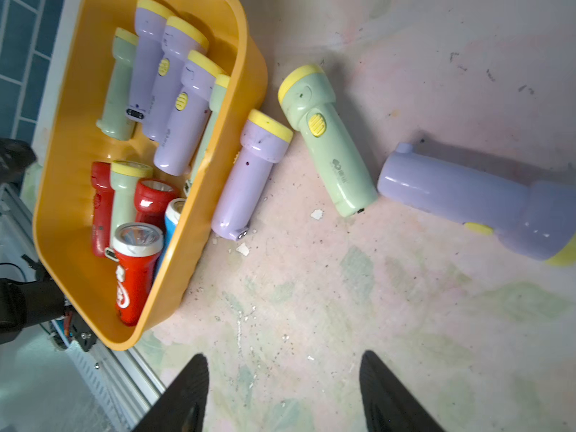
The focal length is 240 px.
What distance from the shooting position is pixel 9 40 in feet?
1.362

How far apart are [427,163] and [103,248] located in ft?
1.260

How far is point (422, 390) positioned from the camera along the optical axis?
21.0cm

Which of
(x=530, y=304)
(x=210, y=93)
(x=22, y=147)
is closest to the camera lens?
(x=22, y=147)

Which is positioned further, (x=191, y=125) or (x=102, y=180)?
(x=102, y=180)

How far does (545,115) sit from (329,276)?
197mm

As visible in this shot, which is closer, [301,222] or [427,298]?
[427,298]

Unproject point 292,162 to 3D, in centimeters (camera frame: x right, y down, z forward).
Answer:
(0.5, -5.1, 25.5)

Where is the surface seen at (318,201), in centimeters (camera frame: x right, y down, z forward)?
(3.0, -1.3, 24.5)

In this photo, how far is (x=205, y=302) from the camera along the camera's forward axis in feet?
0.978

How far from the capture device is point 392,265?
0.722 ft

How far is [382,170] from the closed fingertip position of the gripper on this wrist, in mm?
153

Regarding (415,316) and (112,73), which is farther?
(112,73)

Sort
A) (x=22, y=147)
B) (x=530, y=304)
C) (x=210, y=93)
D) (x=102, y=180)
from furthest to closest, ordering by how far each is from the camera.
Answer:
1. (x=102, y=180)
2. (x=210, y=93)
3. (x=530, y=304)
4. (x=22, y=147)

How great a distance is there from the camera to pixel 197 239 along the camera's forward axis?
0.851 feet

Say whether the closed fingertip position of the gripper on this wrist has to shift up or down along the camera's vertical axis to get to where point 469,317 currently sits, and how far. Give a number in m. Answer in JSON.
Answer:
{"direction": "down", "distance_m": 0.022}

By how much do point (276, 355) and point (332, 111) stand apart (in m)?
0.236

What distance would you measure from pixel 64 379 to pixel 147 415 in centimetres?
56.8

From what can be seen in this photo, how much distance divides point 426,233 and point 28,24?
705mm

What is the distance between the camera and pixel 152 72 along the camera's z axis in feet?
0.909

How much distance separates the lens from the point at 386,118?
223 millimetres

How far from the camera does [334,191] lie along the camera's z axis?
20.5 centimetres

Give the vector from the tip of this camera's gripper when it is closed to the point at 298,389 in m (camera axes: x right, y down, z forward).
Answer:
(0.014, 0.117, 0.159)

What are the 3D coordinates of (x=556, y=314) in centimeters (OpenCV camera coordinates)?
(19.2, 6.6, 18.0)

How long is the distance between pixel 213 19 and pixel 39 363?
0.659 metres

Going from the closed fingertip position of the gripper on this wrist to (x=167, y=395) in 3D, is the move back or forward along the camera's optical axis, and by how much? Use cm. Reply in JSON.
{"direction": "back", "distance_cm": 2.5}

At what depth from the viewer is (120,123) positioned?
0.311 meters
